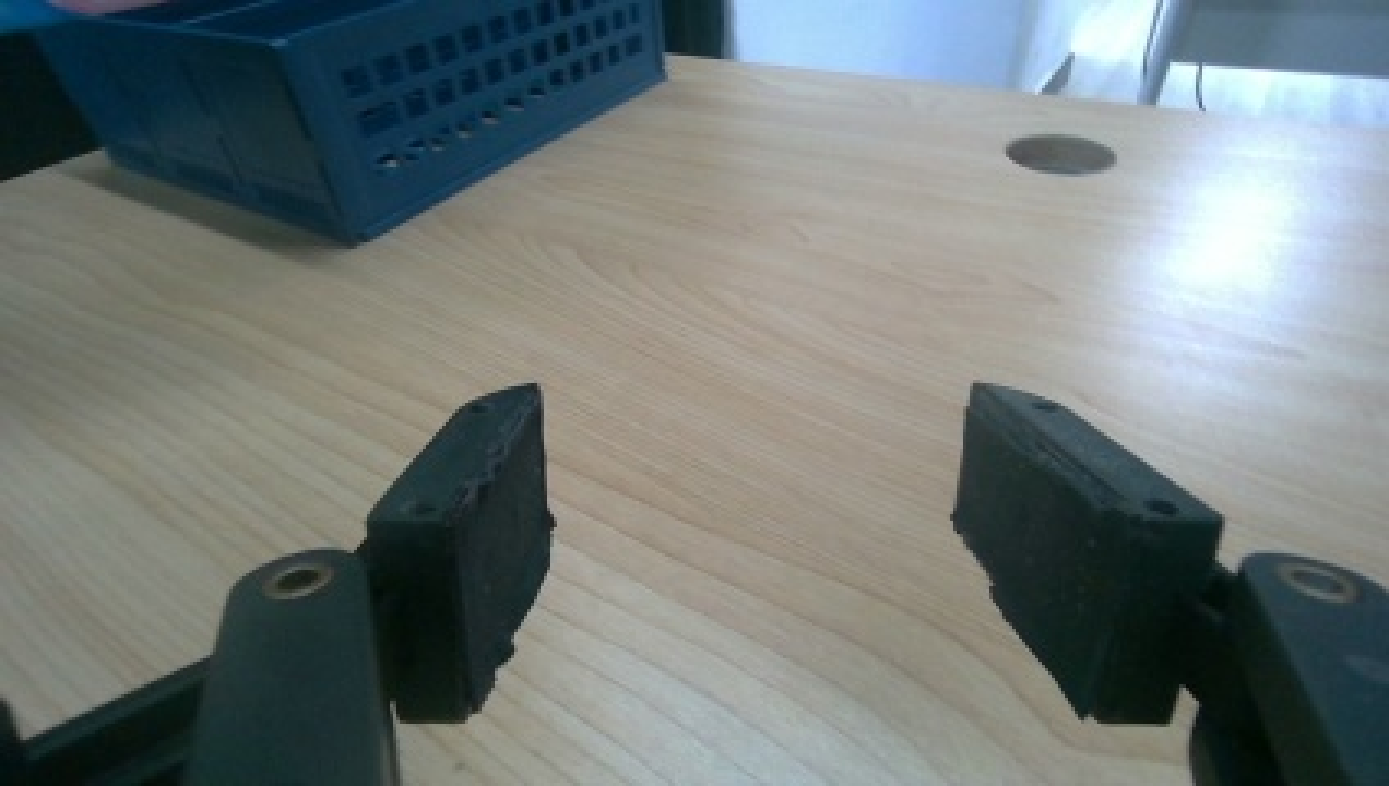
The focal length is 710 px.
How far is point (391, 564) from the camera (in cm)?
6.7
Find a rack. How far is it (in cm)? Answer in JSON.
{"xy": [378, 99], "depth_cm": 32.1}
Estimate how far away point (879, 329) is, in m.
0.250
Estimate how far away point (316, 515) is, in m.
0.203
